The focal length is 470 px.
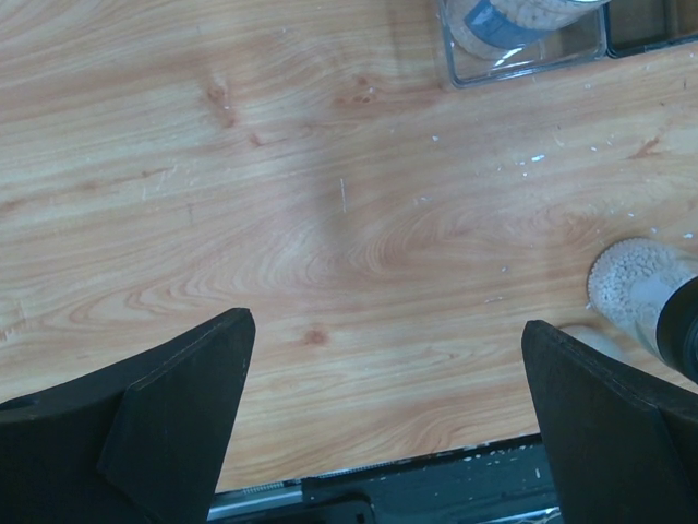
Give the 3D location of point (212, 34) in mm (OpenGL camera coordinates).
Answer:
(-83, 140, -297)

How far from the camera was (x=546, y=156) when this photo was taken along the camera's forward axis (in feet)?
1.000

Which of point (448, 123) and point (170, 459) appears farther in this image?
point (448, 123)

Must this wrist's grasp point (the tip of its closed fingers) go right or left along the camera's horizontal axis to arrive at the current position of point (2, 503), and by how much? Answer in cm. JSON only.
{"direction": "left", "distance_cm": 5.5}

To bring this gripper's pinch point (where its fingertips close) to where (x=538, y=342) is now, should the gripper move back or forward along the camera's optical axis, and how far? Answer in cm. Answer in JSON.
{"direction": "back", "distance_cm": 2.0}

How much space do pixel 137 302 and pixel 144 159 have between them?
100 mm

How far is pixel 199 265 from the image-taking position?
33.5 cm

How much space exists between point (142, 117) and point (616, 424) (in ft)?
1.036

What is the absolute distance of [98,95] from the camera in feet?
1.014

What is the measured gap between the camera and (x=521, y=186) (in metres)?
0.310

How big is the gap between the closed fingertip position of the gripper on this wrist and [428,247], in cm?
18.3

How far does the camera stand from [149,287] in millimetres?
340

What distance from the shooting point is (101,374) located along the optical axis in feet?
0.315

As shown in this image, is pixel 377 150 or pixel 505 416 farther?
pixel 505 416

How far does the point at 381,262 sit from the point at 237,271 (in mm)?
100

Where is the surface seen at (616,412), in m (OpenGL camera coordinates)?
(0.050, -0.028, -0.083)

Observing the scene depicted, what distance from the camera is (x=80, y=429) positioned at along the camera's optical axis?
7.1 cm

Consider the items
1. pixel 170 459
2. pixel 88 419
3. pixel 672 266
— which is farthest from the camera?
pixel 672 266

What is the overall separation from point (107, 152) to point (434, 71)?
8.56 inches

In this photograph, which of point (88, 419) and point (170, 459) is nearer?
point (88, 419)

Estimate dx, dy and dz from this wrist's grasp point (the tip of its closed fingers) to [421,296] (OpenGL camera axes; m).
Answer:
(0.040, -0.004, -0.185)

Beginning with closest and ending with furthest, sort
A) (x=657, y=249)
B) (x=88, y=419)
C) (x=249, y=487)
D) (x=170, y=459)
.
(x=88, y=419)
(x=170, y=459)
(x=657, y=249)
(x=249, y=487)

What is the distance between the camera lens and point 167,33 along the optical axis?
0.298 metres

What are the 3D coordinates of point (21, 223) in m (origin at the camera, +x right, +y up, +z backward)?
(-0.219, 0.026, -0.333)

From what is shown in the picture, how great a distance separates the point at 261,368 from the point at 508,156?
23.1cm

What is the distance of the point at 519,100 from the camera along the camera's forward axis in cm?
29.7

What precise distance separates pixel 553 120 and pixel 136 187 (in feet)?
0.912
